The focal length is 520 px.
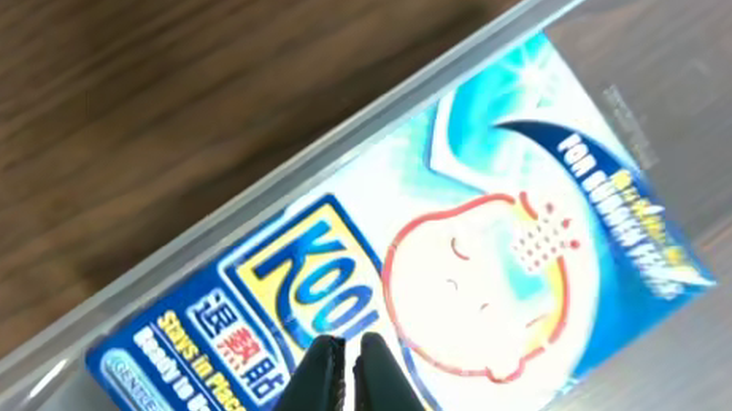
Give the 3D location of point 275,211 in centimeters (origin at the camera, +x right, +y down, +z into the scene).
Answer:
(-2.6, 0.2, 14.4)

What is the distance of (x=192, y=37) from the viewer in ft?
0.549

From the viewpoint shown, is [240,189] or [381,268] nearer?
[381,268]

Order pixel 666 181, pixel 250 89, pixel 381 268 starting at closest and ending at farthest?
pixel 381 268, pixel 250 89, pixel 666 181

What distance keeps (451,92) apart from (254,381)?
0.099 m

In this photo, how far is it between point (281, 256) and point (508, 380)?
0.084 meters

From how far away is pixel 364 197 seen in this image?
0.478 ft

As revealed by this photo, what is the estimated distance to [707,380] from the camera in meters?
0.217

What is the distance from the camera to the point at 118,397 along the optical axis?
142mm

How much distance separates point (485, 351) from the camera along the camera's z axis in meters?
0.165

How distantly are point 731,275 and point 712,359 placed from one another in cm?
3.5

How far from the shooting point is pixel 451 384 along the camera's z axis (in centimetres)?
16.5

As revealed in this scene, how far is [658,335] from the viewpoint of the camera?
0.211 metres

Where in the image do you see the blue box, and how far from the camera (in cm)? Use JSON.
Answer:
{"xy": [464, 272], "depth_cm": 15.7}

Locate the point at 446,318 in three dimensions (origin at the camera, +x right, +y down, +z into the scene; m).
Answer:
(0.024, 0.034, 0.159)

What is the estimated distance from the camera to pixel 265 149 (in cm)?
17.7

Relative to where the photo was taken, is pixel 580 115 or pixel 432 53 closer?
pixel 580 115

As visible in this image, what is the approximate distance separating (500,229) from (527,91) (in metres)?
0.041
